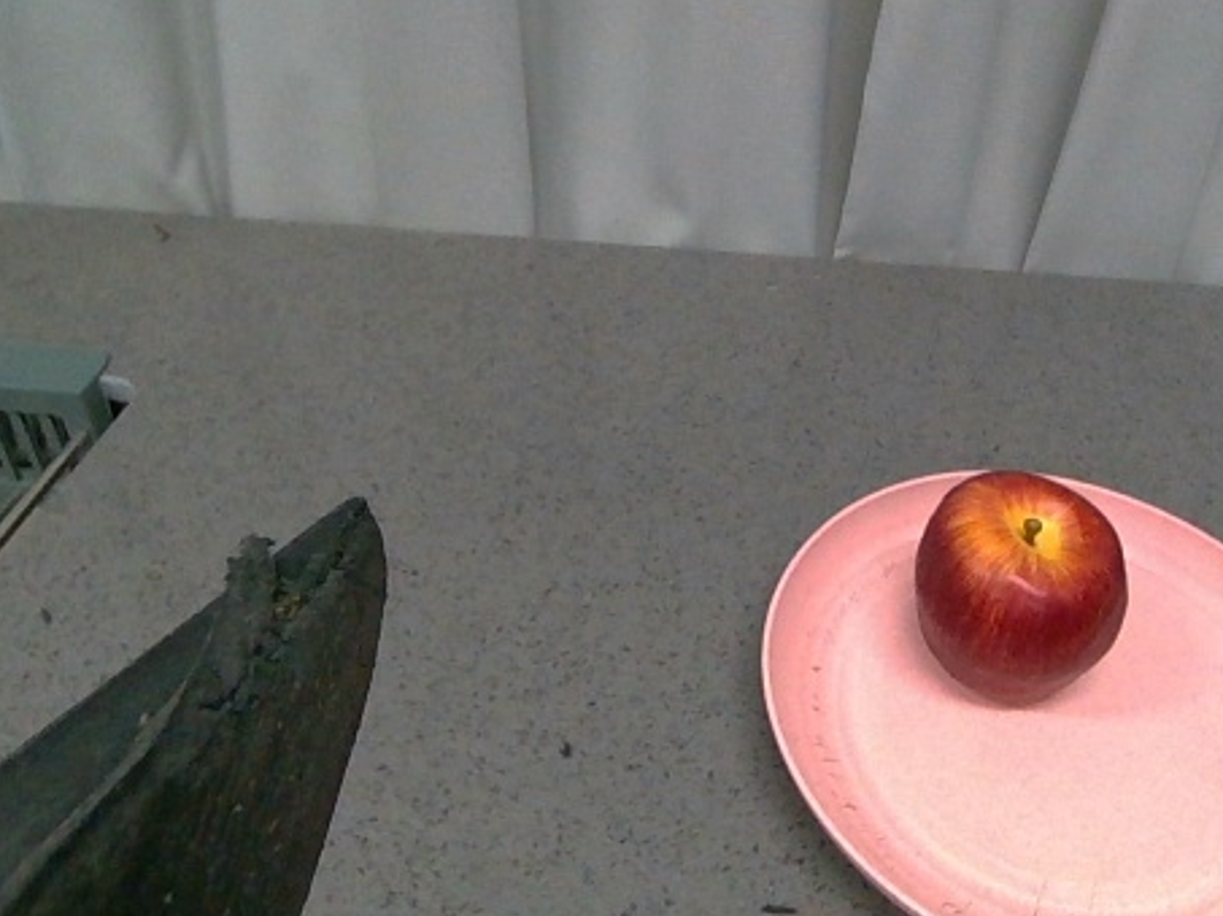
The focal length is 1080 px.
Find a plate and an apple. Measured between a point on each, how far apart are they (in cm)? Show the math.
Plate: at (1140, 820), depth ≈ 37.6 cm
Apple: at (1021, 563), depth ≈ 38.6 cm
Gap in the image plane ≈ 9.7 cm
Depth gap = 38.6 − 37.6 = 1.0 cm
Distance = √(gap in the image plane² + depth gap²) = √(9.7² + 1.0²) = 9.8 cm
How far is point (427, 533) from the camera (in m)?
0.484
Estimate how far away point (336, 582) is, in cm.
8.6
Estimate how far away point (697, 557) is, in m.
0.481
